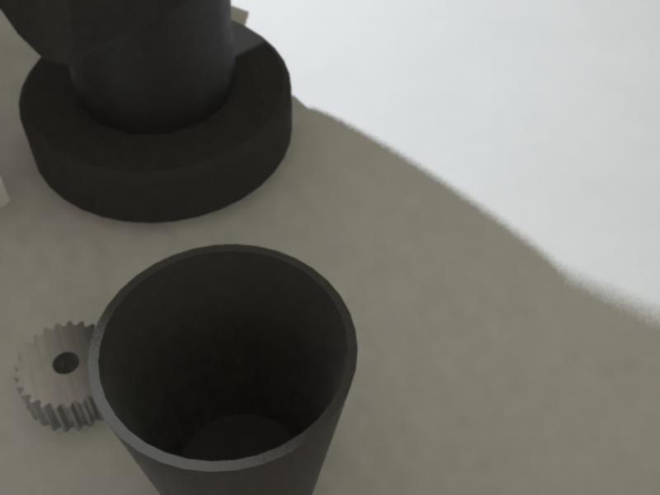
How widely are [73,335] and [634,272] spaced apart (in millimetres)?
257

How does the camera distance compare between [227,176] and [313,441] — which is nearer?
[313,441]

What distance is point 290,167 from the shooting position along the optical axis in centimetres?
43.1

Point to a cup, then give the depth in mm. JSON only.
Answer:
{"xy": [225, 370], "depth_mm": 314}

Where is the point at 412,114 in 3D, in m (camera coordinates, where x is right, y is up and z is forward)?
(0.046, 0.075, 0.461)

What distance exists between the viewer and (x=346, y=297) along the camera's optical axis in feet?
1.24

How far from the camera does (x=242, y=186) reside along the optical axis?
0.41 metres

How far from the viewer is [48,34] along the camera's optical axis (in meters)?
0.33

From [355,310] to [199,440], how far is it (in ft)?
0.30

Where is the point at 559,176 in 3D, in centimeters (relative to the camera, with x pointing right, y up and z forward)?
(12.1, 3.8, 43.2)

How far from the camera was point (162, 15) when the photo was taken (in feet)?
1.13

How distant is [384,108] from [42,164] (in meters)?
0.19

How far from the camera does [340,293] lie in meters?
0.38

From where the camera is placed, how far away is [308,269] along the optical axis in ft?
0.88

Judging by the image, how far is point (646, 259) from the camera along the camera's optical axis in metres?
0.40

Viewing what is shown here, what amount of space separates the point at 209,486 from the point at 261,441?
92mm

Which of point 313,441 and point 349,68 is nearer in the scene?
point 313,441

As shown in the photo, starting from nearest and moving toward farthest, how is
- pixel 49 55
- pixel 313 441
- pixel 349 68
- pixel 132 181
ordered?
pixel 313 441
pixel 49 55
pixel 132 181
pixel 349 68
